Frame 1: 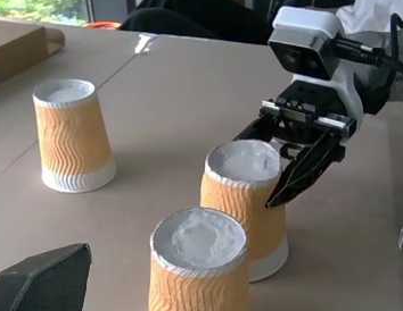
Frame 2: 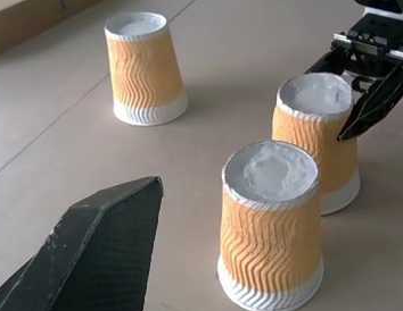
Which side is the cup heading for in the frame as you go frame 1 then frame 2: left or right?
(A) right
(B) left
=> A
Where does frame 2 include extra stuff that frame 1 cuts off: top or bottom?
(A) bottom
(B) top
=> A
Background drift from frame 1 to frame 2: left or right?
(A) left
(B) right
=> B
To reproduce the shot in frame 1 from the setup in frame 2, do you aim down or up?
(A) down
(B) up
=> B
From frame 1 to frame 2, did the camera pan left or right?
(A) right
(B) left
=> B
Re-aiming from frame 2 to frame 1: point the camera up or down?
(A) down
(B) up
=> B
